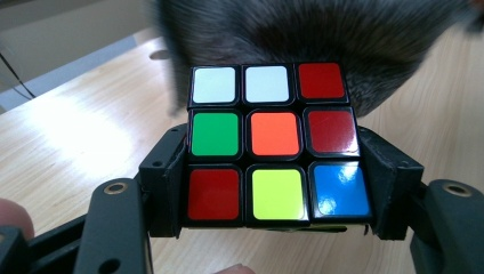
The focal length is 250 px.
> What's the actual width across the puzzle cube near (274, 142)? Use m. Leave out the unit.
0.060
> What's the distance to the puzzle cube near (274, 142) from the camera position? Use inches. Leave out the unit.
3.5
